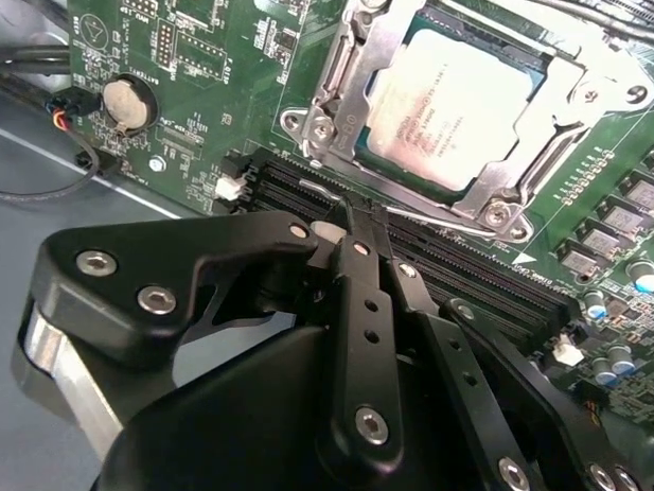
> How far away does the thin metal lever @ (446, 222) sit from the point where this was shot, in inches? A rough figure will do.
6 in
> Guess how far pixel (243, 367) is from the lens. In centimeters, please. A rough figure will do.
7 cm
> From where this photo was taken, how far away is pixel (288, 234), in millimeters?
107 mm
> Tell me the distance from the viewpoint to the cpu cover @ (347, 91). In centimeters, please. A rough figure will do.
14 cm
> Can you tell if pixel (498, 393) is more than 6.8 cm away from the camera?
yes
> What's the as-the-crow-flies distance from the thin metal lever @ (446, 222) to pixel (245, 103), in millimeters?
89 mm
